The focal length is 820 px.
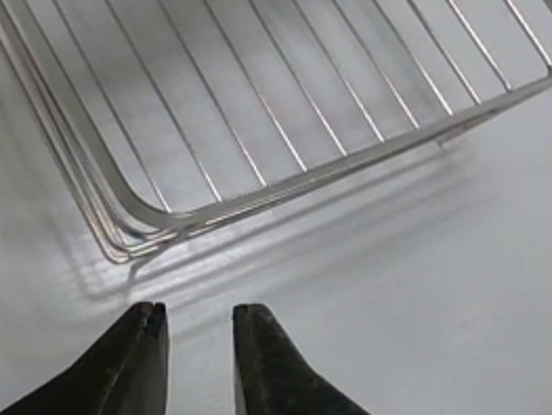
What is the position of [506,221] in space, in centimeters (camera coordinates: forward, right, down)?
(54.5, 15.0, 0.9)

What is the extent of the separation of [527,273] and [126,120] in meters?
0.270

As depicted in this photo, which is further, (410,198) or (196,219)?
(410,198)

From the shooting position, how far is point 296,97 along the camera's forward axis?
0.520 m

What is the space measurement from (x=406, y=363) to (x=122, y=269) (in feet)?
0.553

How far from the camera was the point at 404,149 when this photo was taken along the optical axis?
452 mm

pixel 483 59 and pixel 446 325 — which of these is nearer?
pixel 446 325

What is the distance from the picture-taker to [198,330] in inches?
16.80

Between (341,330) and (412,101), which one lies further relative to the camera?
(412,101)

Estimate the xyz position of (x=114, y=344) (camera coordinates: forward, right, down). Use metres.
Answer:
(0.117, -0.023, 0.020)

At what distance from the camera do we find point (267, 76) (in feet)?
1.701

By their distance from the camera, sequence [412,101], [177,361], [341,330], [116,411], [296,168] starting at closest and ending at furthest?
1. [116,411]
2. [177,361]
3. [341,330]
4. [296,168]
5. [412,101]

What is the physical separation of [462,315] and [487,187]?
9.9cm

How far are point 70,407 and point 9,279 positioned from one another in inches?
12.82

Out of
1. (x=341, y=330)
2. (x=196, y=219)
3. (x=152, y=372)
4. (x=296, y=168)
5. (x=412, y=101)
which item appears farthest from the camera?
(x=412, y=101)

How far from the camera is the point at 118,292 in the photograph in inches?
16.47

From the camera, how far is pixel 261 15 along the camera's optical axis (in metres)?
0.539

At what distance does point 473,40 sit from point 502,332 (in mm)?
222

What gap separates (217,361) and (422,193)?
18.4cm

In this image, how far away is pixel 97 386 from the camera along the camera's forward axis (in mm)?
99

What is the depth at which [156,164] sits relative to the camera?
45.9 cm

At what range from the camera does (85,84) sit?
0.464m

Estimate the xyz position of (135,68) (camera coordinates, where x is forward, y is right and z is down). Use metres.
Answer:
(0.482, -0.083, -0.082)
